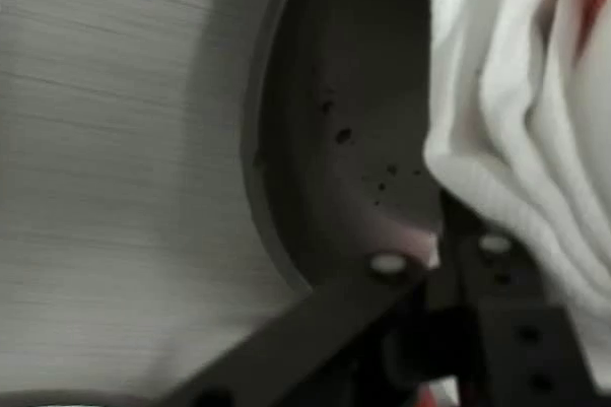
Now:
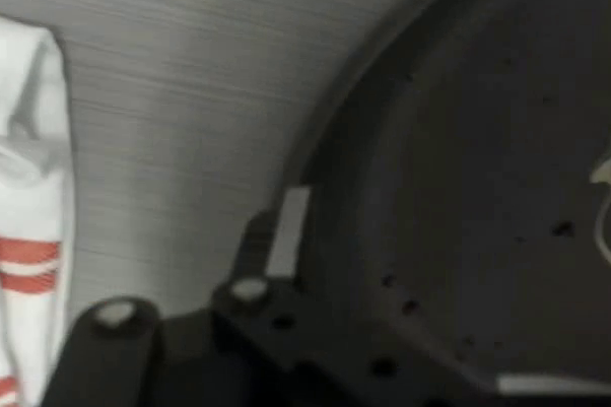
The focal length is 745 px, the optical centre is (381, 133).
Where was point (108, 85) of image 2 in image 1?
out of view
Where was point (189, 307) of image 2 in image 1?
[123, 135]
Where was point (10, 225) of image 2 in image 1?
out of view
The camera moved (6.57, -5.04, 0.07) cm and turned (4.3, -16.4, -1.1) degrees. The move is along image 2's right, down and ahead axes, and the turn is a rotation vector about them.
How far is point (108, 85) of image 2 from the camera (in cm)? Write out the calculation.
In image 1: out of view, so can't triangulate
Depth by eye ≈ 25.9 cm
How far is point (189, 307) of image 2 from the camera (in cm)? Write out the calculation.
In image 1: (123, 135)
Lens distortion: small
With the camera's turn undone = (123, 135) rotated by (-4.3, 16.4, 1.1) degrees = (345, 187)
Disparity in x = 345 - 189 = 156 px
Pixels from centre = 345 - 381 = -36 px
Depth = (focal length × move right - pixels from centre × move ahead) / disparity = (745 × 6.57 - (-36) × 0.07) / 156 = (4894.65 - (-2.52)) / 156 = 4897.17 / 156 = 31.4 cm
